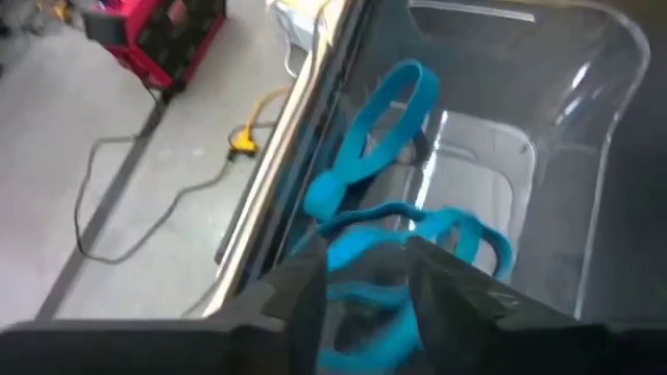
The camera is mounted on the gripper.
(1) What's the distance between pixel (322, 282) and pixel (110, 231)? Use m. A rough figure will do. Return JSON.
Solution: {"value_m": 1.5}
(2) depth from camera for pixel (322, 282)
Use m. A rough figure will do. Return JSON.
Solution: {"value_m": 0.1}
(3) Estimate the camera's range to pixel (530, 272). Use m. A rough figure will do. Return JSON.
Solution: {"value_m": 0.2}
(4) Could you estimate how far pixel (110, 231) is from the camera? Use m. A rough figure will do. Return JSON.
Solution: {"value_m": 1.3}
